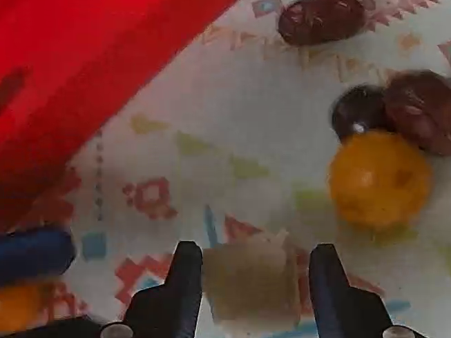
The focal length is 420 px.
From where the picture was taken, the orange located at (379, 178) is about 12.2 cm away.
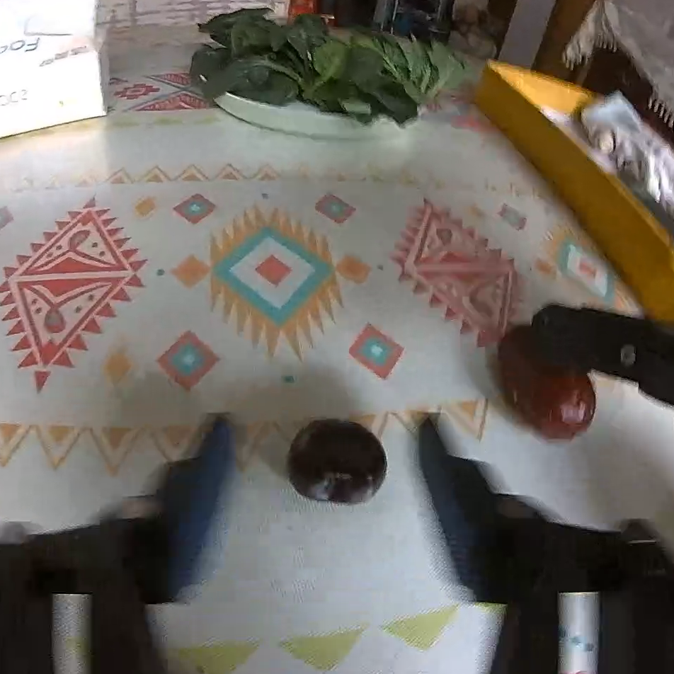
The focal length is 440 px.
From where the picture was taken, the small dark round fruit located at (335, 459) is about 11.2 cm away.
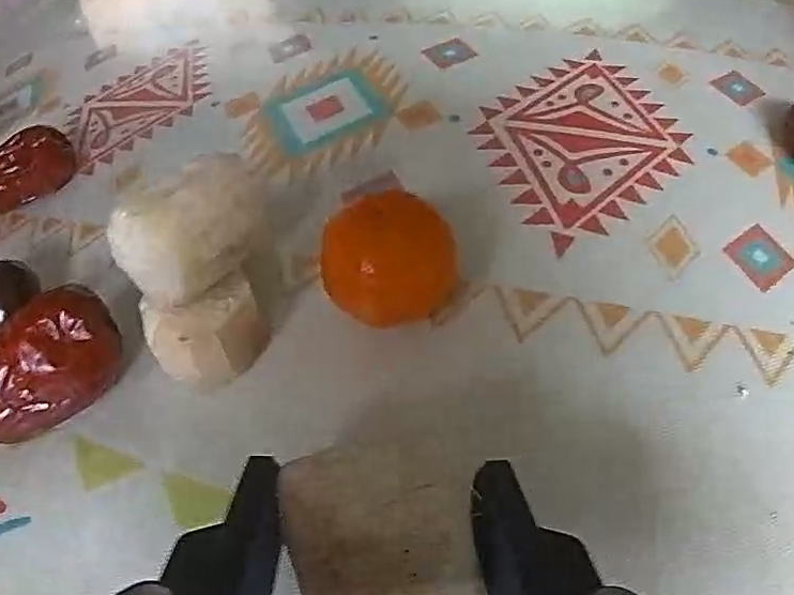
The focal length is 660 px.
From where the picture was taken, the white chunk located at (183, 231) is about 13.7 cm away.
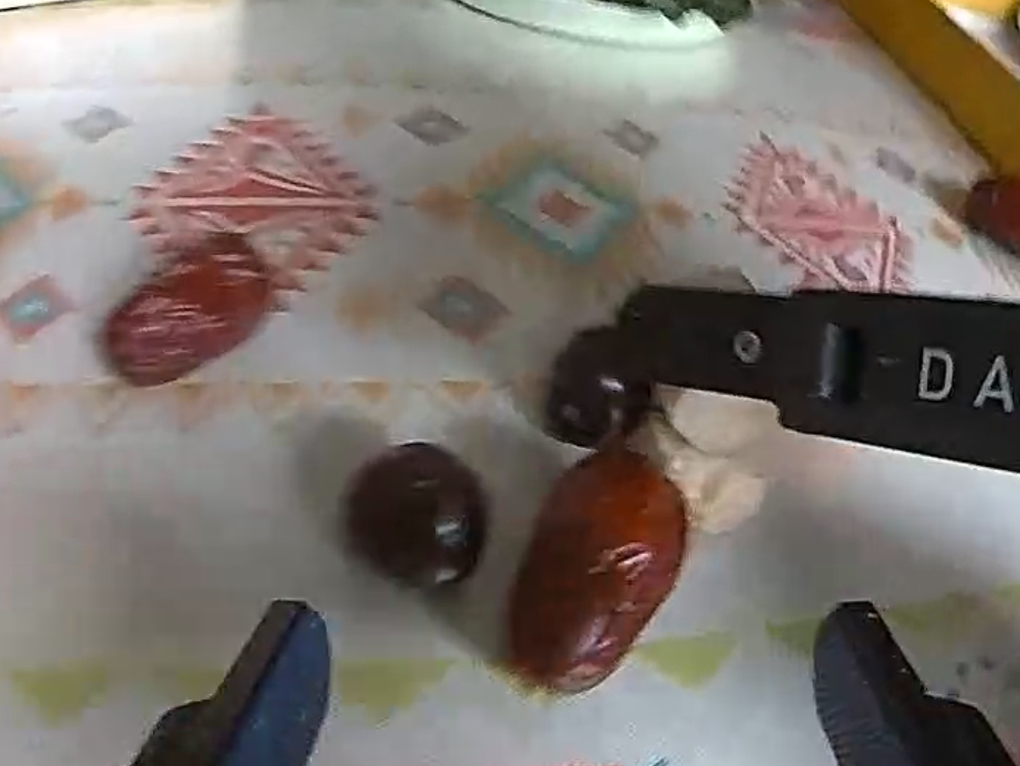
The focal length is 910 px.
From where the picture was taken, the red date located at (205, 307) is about 18.4 cm away.
